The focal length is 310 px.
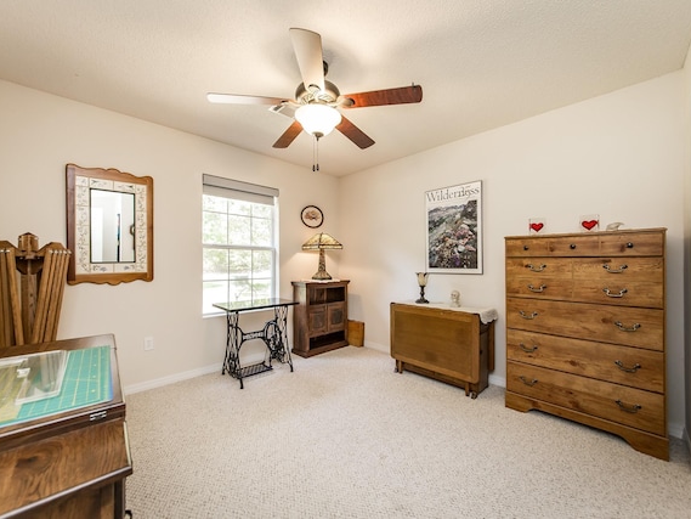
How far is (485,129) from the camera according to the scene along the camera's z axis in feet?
9.95

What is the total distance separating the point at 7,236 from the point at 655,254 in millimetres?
4411

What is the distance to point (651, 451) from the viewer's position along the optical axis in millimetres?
1868

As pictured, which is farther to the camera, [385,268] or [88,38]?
[385,268]

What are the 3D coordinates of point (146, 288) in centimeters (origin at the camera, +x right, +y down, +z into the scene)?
(-186, 27, 292)

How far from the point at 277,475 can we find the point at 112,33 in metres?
2.70

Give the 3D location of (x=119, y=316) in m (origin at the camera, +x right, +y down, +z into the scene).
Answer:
(-2.00, 0.51, 2.77)

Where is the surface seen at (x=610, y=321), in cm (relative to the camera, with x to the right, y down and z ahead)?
(174, 41, 202)

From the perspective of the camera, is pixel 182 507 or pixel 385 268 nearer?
pixel 182 507

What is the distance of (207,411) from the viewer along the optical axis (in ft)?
8.10

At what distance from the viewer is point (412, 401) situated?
8.62 feet

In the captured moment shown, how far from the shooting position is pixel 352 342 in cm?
431

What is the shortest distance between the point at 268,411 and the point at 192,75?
255 centimetres

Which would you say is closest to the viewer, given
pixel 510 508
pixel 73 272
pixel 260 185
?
pixel 510 508

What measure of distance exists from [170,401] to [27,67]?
2634 mm

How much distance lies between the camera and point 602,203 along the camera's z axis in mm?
2410

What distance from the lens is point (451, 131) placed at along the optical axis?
3.09 m

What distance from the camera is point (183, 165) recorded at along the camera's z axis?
10.4 ft

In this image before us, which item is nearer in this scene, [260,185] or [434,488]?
[434,488]

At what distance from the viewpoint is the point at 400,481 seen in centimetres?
170

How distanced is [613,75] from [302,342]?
3.75 m

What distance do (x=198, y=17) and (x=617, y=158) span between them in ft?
9.81

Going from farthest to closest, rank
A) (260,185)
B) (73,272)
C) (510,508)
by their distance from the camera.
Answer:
(260,185)
(73,272)
(510,508)
